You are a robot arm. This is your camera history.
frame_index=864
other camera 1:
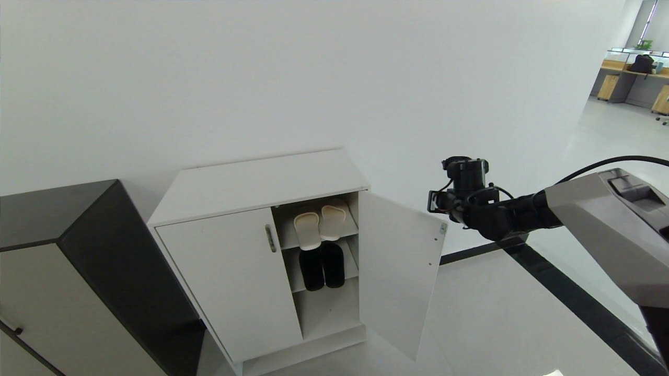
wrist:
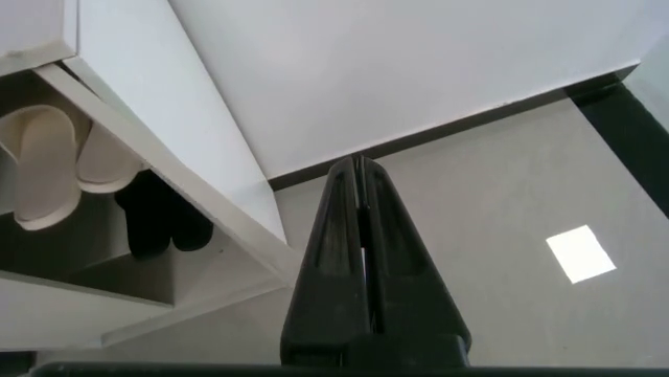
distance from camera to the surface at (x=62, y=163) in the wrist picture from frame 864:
43.6 cm
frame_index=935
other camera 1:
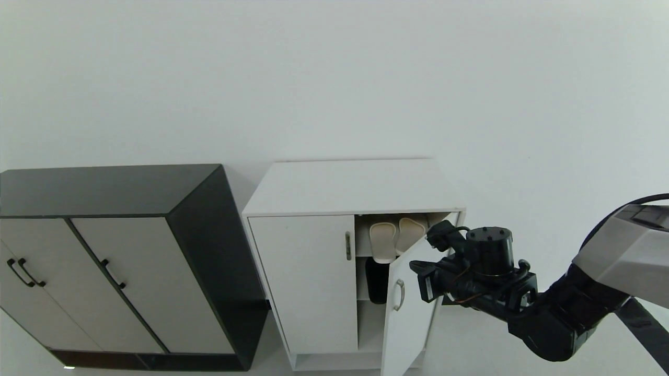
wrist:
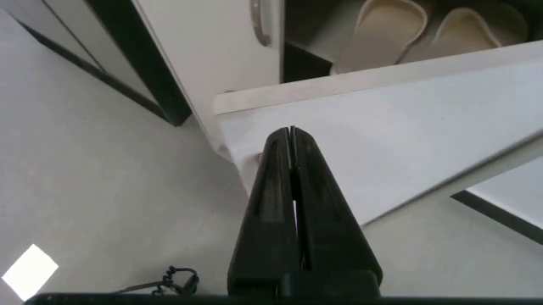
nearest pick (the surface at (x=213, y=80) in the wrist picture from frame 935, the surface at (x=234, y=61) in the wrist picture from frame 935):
the surface at (x=234, y=61) in the wrist picture from frame 935
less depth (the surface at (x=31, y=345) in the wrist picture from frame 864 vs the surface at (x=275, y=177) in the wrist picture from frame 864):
the surface at (x=31, y=345) in the wrist picture from frame 864
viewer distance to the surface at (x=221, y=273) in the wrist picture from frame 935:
88.7 cm
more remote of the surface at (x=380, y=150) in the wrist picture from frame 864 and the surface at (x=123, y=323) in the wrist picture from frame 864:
the surface at (x=380, y=150) in the wrist picture from frame 864
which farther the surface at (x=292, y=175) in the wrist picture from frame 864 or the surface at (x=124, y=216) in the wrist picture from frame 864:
the surface at (x=292, y=175) in the wrist picture from frame 864
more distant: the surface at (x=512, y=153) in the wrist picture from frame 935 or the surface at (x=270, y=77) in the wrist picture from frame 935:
the surface at (x=270, y=77) in the wrist picture from frame 935
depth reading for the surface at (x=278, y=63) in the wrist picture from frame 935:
40.5 cm
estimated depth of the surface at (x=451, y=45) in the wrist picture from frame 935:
41.5 cm
